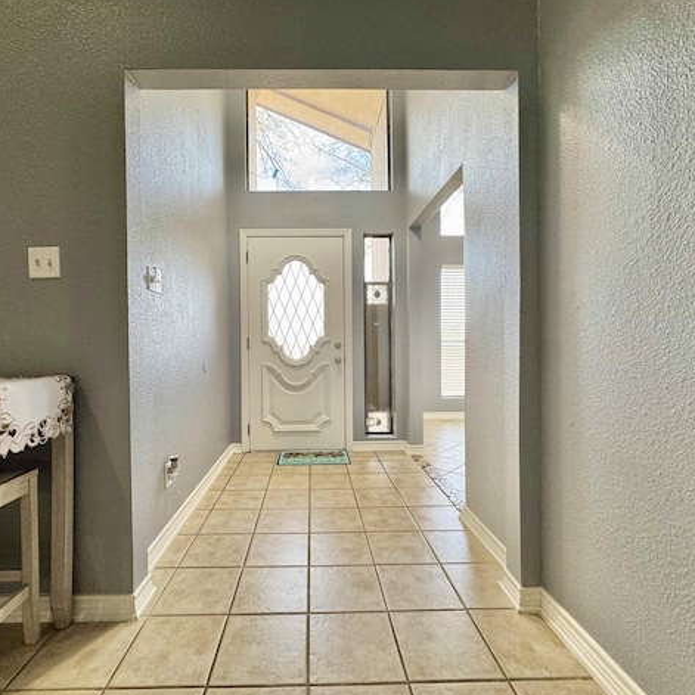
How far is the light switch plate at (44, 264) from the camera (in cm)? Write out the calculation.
Edges: (27, 262), (61, 262)
Actual size ≈ 11.6 cm
Apparent size = 61 − 27 = 34 px
Focal length ≈ 440 px
Depth = focal length × actual size / apparent size = 440 × 11.6 / 34 = 150.1 cm
